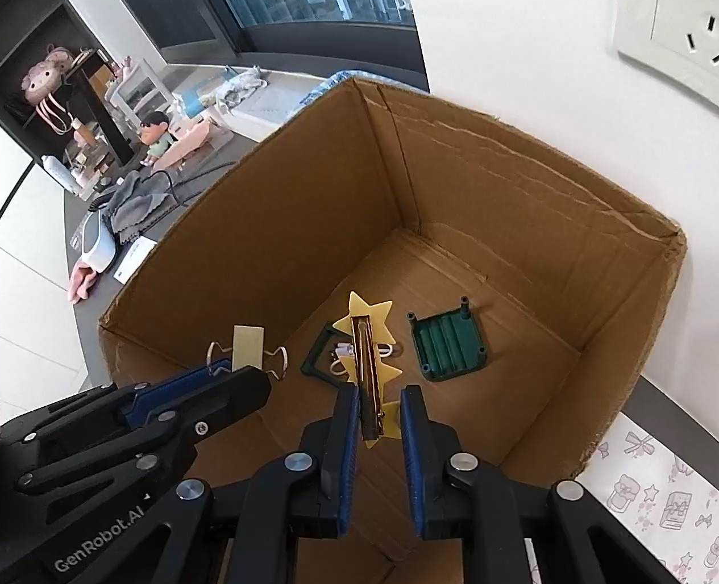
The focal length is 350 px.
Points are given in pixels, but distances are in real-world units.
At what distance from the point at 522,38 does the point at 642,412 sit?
0.346 m

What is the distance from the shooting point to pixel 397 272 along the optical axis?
0.385 metres

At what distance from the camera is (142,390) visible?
128mm

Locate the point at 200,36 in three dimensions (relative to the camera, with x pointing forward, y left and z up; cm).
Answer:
(63.3, 40.0, 63.5)

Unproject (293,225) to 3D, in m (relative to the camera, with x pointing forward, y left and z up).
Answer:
(0.306, 0.059, 0.059)

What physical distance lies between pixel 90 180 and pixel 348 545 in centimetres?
119.2

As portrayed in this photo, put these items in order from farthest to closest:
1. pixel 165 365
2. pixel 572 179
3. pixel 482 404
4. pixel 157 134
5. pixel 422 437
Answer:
1. pixel 157 134
2. pixel 482 404
3. pixel 165 365
4. pixel 572 179
5. pixel 422 437

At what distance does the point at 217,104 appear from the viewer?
0.587 m

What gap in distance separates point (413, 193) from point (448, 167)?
0.078 metres

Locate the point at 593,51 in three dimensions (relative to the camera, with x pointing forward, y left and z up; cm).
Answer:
(10.8, -10.7, 11.5)

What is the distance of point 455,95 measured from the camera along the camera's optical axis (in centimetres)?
20.5

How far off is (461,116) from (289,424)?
0.322 m

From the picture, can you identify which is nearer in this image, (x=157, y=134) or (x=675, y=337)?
(x=675, y=337)

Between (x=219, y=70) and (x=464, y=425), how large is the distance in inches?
35.99

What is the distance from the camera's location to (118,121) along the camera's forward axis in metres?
0.718

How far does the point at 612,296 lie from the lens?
20.5cm

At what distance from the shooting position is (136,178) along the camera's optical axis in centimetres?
61.0

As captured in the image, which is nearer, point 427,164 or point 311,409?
point 427,164

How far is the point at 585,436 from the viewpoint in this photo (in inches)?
4.24

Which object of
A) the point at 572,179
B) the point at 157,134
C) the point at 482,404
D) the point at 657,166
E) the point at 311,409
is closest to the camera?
the point at 657,166

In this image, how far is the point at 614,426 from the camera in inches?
10.20

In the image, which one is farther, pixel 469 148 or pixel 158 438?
pixel 469 148

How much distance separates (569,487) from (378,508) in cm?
27.3
